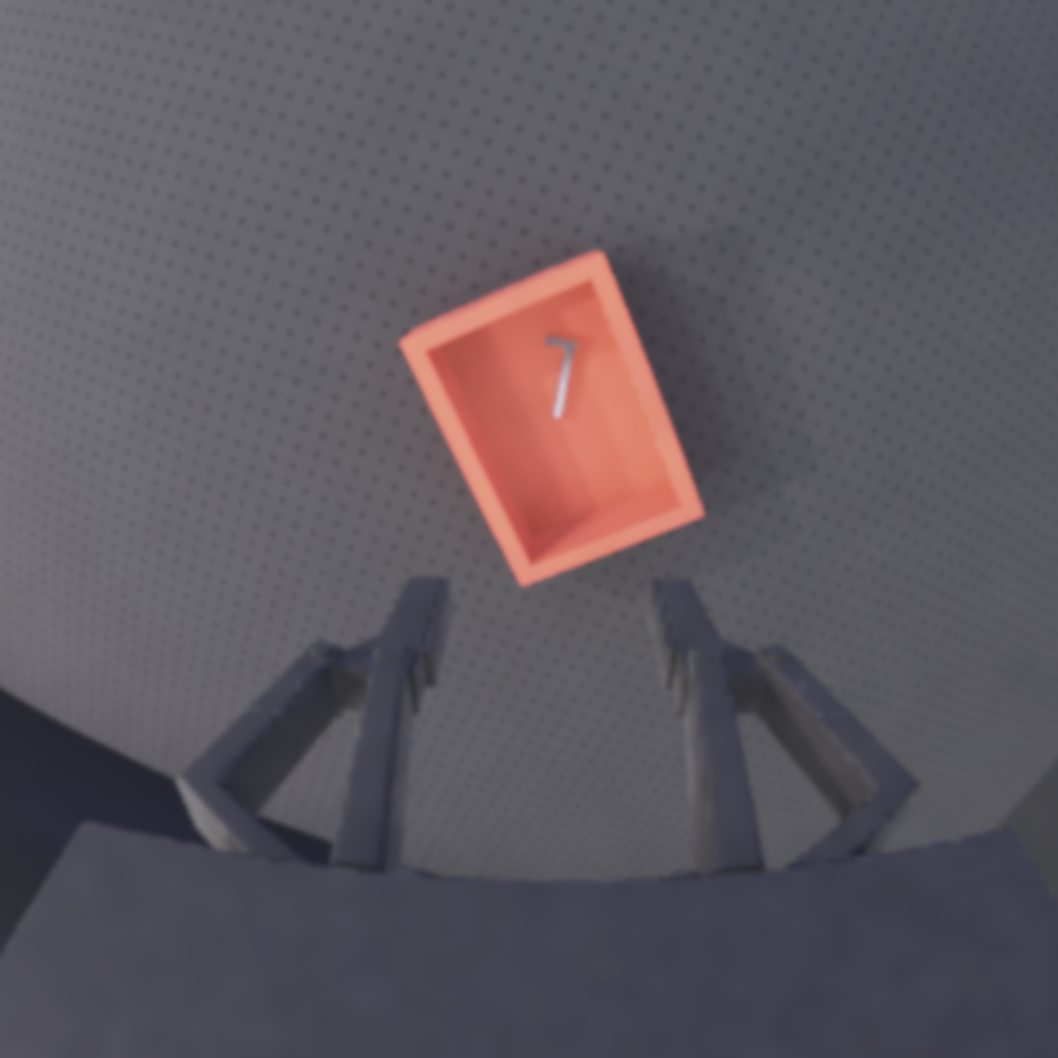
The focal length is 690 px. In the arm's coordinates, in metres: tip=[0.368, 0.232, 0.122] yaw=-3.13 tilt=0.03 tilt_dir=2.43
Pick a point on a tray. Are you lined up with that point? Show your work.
Tray: at (539, 455)
Where the gripper would land: (544, 427)
Offset right in the picture ~ -0.002 m
Offset up in the picture ~ -0.013 m
Picture right, in the arm's axes = (cos(yaw), sin(yaw)) = (cos(-3.13), sin(-3.13)) = (-1.000, -0.012)
Picture up, in the arm's axes = (-sin(yaw), cos(yaw)) = (0.012, -1.000)
Move = offset right * picture right + offset up * picture up = -0.002 * (-1.000, -0.012) + (-0.013) * (0.012, -1.000) = (0.002, 0.013) m
Target = tip + move = (0.368, 0.232) + (0.002, 0.013) = (0.370, 0.245) m
Length of the move = sqrt(0.002**2 + 0.013**2) = 0.013 m
Lined up (within 0.02 m)? 0.013 < 0.02, so yes
